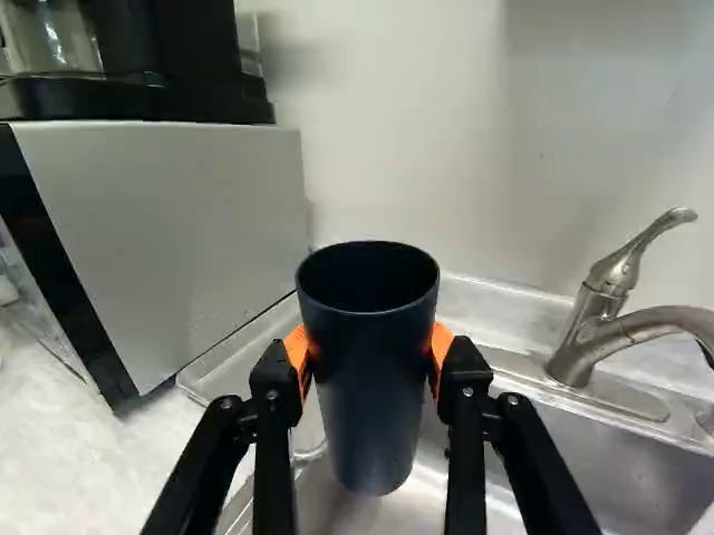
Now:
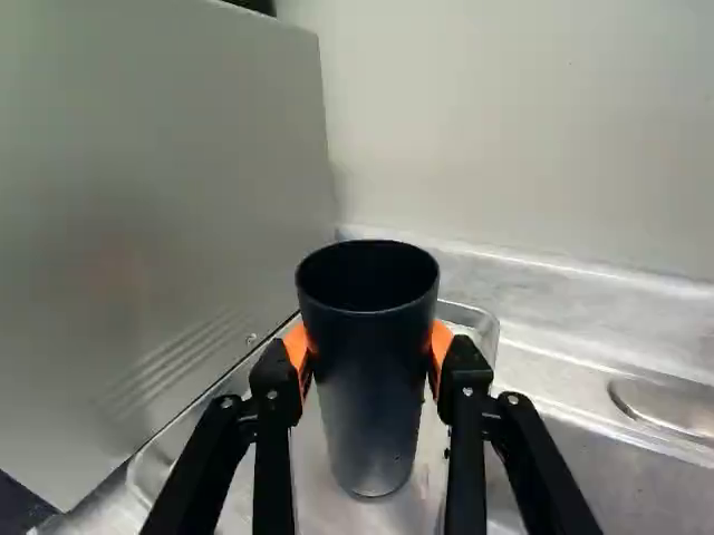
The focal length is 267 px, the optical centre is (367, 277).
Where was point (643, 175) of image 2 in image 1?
[490, 222]
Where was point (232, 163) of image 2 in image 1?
[246, 208]
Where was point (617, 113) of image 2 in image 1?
[472, 186]
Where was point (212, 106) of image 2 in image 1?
[238, 180]
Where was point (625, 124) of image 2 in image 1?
[477, 192]
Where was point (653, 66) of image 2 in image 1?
[488, 161]
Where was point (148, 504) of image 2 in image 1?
[190, 393]
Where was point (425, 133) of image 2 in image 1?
[369, 187]
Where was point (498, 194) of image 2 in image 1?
[413, 228]
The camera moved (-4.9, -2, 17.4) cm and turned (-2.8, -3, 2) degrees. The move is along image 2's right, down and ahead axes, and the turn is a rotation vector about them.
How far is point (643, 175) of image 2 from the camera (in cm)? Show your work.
Same point in image 1: (490, 222)
Lens distortion: too large to triangulate
Estimated depth ≈ 25.8 cm
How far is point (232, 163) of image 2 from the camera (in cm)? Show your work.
Same point in image 1: (246, 208)
Lens distortion: small
Without the rotation = (246, 208) rotated by (2.8, 3, -2) degrees = (258, 200)
Shift in y = 200 − 163 = 37 px
Pixels from centre = 200 − 277 = -77 px
Depth = (focal length × move down − pixels from centre × move ahead) ÷ shift = (267 × (-2) − (-77) × 17.4) ÷ 37 = (-534 − (-1339.8)) ÷ 37 = 805.8 ÷ 37 = 21.8 cm
